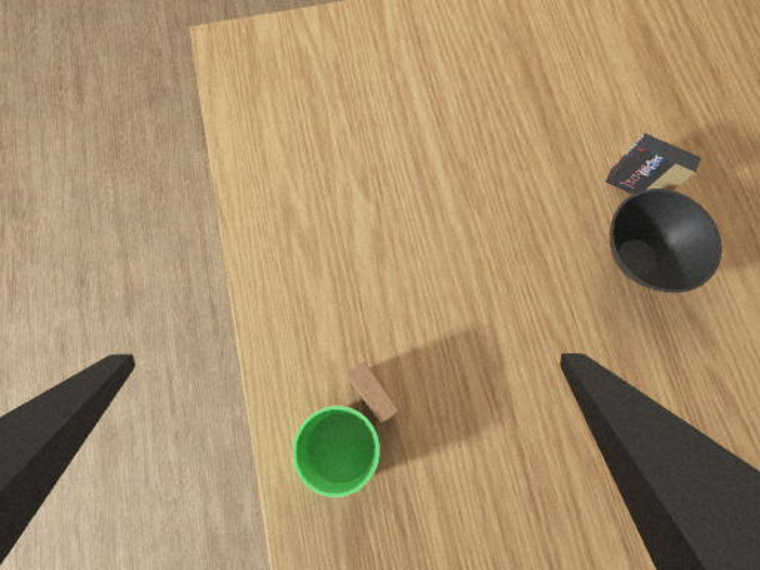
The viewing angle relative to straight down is 16°.
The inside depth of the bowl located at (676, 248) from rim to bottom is 1.7 inches.
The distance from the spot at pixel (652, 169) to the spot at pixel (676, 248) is 2.6 inches.
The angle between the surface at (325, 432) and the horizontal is 0°.
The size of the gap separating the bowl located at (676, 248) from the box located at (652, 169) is 0.5 inches.
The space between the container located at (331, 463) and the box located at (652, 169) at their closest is 11.4 inches.
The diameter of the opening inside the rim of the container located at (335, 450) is 2.0 inches.
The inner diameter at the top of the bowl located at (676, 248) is 3.1 inches.
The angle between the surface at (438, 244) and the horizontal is 0°.
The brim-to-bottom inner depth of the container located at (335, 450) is 2.1 inches.
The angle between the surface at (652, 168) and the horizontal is 90°.
